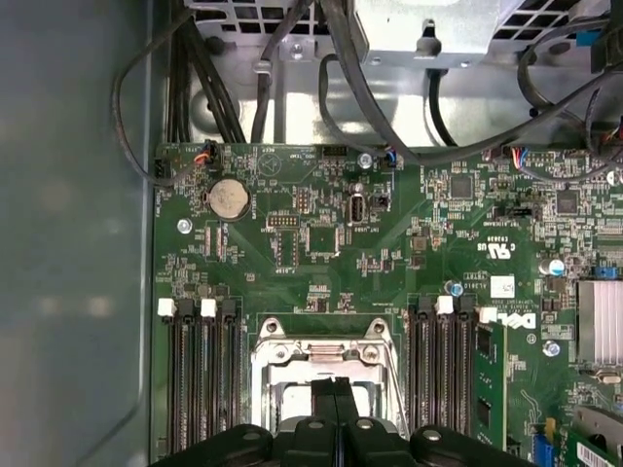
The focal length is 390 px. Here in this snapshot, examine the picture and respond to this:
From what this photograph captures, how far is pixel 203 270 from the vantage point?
201 mm

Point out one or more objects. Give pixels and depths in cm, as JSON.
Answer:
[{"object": "green circuit board", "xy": [389, 263], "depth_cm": 20.3}, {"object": "grey metal case wall", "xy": [301, 107], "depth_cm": 21.9}]

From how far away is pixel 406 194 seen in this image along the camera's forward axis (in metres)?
0.205

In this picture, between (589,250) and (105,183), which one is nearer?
(105,183)

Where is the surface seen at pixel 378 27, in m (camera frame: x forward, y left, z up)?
(0.124, -0.022, 0.068)

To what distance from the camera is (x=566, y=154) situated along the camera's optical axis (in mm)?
207

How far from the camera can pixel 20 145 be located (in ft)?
0.367

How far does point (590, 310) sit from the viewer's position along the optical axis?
0.196 metres

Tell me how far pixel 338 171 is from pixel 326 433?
0.135 metres

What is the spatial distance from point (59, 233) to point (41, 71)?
0.052m

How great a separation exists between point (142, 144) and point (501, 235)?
192 mm

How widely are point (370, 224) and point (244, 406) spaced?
0.115 m

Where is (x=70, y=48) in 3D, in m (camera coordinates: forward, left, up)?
(0.135, 0.084, 0.067)

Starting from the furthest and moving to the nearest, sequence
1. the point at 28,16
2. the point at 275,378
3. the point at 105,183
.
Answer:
the point at 275,378 > the point at 105,183 > the point at 28,16

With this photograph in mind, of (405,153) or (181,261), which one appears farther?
(181,261)

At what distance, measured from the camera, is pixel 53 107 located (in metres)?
0.126

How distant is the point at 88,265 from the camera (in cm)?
14.6

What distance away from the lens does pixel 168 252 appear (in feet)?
0.661
